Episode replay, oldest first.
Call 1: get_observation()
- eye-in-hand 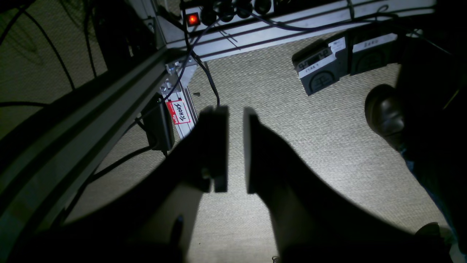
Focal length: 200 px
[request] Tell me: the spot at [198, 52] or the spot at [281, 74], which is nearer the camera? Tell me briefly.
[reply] The spot at [198, 52], by the look of it.
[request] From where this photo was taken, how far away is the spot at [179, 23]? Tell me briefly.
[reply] 36.4 cm, roughly.
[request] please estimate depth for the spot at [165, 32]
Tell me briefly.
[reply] Around 36.8 cm.
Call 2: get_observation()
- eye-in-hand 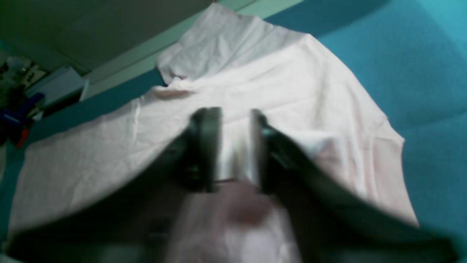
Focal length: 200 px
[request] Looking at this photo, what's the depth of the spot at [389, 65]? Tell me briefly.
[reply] Somewhere near 22.5 cm.
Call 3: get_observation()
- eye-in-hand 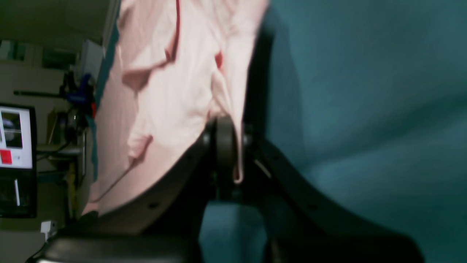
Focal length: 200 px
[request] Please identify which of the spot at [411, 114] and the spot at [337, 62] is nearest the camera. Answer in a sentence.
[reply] The spot at [411, 114] is closest.
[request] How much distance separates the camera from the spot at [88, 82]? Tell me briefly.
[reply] Depth: 70.8 cm.
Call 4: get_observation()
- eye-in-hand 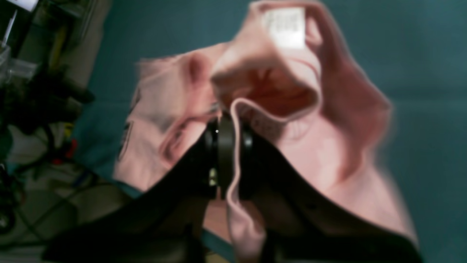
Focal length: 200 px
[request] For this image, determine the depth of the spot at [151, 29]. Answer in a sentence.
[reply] It's 43.2 cm away.
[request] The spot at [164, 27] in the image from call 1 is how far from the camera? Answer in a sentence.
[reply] The spot at [164, 27] in the image from call 1 sits about 36.1 cm away.
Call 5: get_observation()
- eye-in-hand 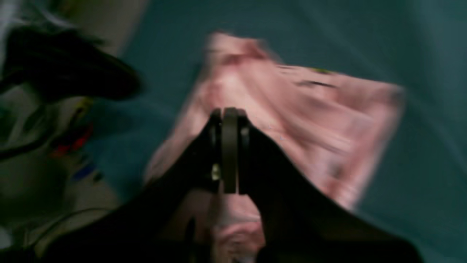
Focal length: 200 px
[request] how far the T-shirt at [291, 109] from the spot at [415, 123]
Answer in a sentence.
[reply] That's roughly 9.7 cm.
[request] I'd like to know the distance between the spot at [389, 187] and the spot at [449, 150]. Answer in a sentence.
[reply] It's about 4.8 cm.
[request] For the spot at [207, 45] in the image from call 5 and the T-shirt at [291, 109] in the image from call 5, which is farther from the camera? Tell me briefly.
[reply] the spot at [207, 45] in the image from call 5
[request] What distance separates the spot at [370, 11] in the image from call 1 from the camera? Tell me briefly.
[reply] 34.2 cm.
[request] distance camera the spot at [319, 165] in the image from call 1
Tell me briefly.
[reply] 85.1 cm, roughly.
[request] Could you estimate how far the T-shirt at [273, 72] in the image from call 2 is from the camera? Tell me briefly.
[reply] 28.2 cm.
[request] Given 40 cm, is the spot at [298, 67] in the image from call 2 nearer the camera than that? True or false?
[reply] true
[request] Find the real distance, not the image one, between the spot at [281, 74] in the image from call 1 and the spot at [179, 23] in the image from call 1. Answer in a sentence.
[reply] They're about 38.6 cm apart.
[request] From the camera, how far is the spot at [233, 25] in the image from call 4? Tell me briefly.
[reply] Roughly 28.1 cm.
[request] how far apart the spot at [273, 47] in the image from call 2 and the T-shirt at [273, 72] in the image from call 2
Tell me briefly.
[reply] Around 5.2 cm, point to point.
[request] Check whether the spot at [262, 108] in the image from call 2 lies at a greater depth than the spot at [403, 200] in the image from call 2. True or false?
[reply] true
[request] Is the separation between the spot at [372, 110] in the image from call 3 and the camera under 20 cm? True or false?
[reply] true
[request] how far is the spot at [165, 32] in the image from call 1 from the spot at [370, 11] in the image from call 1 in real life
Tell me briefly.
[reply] Roughly 36.5 cm.
